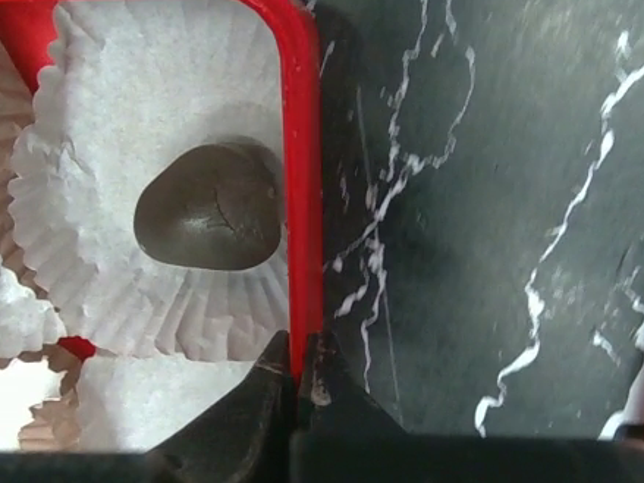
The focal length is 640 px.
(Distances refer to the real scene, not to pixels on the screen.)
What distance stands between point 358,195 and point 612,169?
0.206 feet

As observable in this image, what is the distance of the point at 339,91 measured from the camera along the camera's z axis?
159mm

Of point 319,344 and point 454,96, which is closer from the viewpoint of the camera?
point 319,344

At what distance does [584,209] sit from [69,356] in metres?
0.142

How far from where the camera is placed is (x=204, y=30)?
0.143 meters

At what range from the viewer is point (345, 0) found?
0.151 metres

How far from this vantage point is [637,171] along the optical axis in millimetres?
153

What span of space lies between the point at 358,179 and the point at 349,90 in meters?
0.023

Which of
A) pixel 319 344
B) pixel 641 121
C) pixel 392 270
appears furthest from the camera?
pixel 392 270

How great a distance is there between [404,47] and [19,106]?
9.6 centimetres

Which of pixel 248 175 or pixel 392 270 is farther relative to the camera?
pixel 392 270

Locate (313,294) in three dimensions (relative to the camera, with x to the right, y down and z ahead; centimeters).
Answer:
(-0.2, 1.2, 14.2)

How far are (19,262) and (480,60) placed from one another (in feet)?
0.414

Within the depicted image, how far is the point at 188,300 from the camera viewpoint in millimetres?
160

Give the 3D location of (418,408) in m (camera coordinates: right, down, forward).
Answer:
(0.029, 0.049, 0.185)

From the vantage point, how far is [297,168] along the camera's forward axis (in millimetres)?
131

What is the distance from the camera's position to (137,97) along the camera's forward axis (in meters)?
0.150

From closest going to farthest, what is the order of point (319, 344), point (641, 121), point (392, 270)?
point (319, 344) < point (641, 121) < point (392, 270)

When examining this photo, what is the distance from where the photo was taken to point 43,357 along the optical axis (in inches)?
6.78

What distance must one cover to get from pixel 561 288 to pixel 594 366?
0.026m

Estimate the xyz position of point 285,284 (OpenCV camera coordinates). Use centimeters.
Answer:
(-0.9, 1.0, 15.5)

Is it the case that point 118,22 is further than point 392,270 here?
No

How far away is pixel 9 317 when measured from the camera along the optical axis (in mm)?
173
